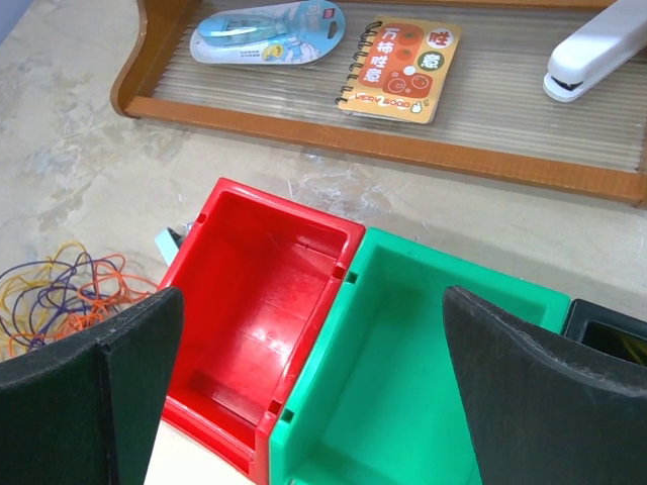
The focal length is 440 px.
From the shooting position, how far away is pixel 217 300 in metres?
0.352

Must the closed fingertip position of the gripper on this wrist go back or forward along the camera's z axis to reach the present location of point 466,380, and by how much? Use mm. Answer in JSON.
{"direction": "back", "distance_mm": 23}

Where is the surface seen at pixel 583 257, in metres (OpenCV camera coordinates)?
(0.185, 0.010, 0.314)

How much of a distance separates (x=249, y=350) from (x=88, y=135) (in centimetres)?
32.7

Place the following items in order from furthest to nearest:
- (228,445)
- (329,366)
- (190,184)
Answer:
1. (190,184)
2. (228,445)
3. (329,366)

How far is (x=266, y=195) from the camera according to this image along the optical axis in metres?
0.307

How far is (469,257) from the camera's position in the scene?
1.097ft

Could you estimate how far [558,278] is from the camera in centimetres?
31.3

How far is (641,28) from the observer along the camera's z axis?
307 millimetres

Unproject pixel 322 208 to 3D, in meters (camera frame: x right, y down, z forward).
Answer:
(-0.001, -0.029, 0.382)

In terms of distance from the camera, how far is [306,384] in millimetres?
254

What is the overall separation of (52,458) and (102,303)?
1.210 ft

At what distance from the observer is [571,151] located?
340 millimetres

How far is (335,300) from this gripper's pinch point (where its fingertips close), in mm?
120

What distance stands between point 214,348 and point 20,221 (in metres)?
0.293

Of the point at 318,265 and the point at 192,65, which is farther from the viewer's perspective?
the point at 192,65

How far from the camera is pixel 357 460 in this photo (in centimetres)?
30.4

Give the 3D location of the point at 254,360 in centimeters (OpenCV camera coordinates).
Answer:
(-5.5, 9.4, 34.9)

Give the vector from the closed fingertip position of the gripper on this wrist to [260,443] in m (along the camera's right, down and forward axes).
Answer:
(-0.033, 0.101, 0.108)

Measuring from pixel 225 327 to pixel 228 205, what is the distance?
107 millimetres

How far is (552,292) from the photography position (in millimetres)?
237

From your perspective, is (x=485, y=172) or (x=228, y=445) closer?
(x=228, y=445)

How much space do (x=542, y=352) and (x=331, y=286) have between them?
189mm

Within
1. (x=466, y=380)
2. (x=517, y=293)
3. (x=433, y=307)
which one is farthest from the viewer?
(x=433, y=307)

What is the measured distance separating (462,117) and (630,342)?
21.9 cm

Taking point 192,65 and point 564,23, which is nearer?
point 564,23

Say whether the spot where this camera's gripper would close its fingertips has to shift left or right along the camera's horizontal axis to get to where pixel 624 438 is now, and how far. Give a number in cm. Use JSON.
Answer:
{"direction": "right", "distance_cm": 4.7}
